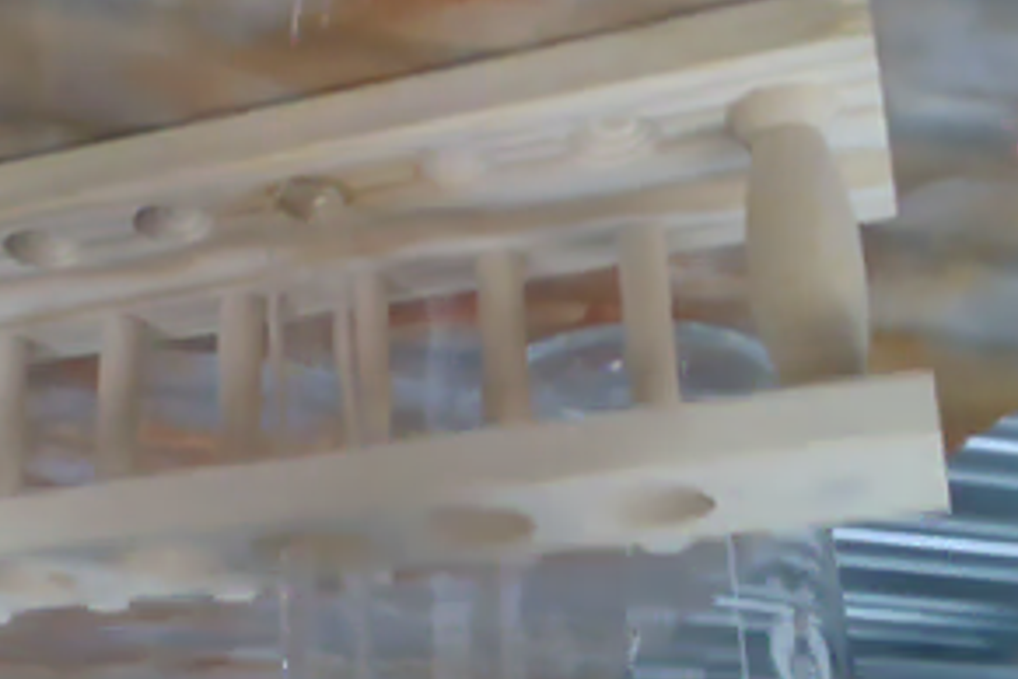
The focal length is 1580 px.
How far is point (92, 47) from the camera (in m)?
0.277
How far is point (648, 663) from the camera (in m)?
0.334
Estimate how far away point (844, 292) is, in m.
0.246
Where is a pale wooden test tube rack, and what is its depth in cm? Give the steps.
Pixel: (673, 138)
Edge pixels: (224, 119), (291, 565)
Span in pixels = sqrt((291 - 224)^2 + (565 - 119)^2) = 451 px
True span ≈ 8.5 cm
Distance from the camera = focal length * true span / span in pixels = 1580 * 8.5 / 451 = 29.8 cm
